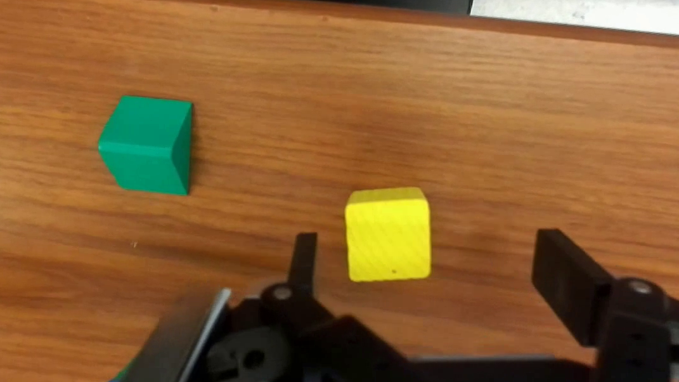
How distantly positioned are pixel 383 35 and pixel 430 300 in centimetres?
11.7

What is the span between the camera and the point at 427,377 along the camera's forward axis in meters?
0.08

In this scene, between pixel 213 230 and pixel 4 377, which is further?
pixel 4 377

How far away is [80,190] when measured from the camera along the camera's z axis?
21.8cm

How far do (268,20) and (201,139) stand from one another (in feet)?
0.19

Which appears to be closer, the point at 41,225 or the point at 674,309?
the point at 674,309

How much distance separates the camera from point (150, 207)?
0.22 metres

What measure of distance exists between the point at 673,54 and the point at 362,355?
181 mm

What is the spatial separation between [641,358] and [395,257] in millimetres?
101

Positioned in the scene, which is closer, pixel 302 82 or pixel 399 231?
pixel 399 231

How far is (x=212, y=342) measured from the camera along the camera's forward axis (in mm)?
103

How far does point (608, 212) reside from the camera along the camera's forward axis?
0.20 metres

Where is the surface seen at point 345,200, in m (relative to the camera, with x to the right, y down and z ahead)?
(0.003, 0.004, 0.206)

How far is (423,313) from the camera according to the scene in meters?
0.21

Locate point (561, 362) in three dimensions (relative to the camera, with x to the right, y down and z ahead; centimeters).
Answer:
(4.6, 3.6, 9.5)

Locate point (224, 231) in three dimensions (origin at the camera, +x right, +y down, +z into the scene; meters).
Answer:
(-0.052, 0.019, 0.214)

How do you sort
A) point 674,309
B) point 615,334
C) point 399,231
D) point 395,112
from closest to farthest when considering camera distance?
point 615,334 < point 674,309 < point 399,231 < point 395,112

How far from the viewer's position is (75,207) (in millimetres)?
219

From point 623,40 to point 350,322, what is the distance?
0.17 meters

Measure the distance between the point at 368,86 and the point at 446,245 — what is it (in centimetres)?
7.7

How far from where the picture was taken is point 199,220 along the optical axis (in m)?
0.21

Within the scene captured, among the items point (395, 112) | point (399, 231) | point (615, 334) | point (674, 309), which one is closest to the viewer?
point (615, 334)

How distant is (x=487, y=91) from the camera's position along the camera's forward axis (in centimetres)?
19.2
